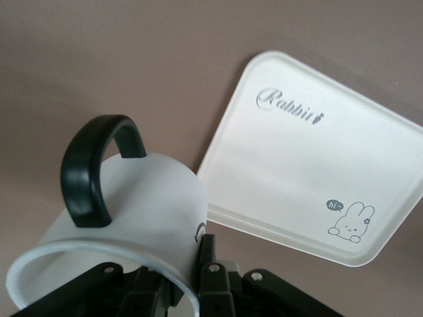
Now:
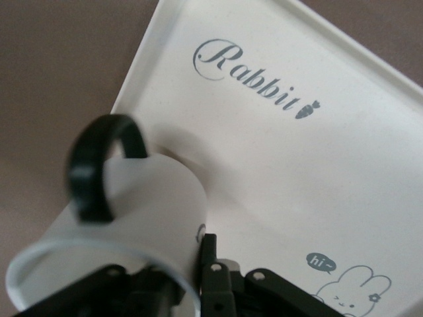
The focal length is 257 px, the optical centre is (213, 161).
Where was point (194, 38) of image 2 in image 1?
[256, 89]
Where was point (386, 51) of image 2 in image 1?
[352, 84]
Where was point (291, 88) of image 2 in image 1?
[308, 108]
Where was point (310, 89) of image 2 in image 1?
[318, 107]
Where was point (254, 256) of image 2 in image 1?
[296, 209]
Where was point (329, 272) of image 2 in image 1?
[340, 210]
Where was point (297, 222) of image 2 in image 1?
[318, 183]
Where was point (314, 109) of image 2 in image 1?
[321, 117]
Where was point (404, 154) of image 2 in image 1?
[369, 134]
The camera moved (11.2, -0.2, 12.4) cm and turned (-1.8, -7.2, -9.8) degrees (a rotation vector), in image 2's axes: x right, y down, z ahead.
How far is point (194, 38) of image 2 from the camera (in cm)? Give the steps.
Same point in image 1: (256, 89)
Lens distortion: small
With the camera's turn undone = (256, 89) rotated by (1.8, 7.2, 9.8) degrees = (304, 89)
Parallax in x = 304 - 194 = 110 px
Pixels from centre = 304 - 213 = 91 px
Depth = (focal length · move right - pixels from centre · move ahead) / parallax = (257 · 11.2 - 91 · 12.4) / 110 = (2878.4 - 1128.4) / 110 = 1750 / 110 = 15.9 cm
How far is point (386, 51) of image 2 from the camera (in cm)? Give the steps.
Same point in image 1: (352, 84)
Lens distortion: small
With the camera's turn undone = (352, 84) rotated by (1.8, 7.2, 9.8) degrees = (412, 98)
Parallax in y = 98 - 51 = 47 px
Pixels from centre = 98 - 161 = -63 px
Depth = (focal length · move down - pixels from centre · move ahead) / parallax = (257 · (-0.2) - (-63) · 12.4) / 47 = (-51.4 - (-781.2)) / 47 = 729.8 / 47 = 15.5 cm
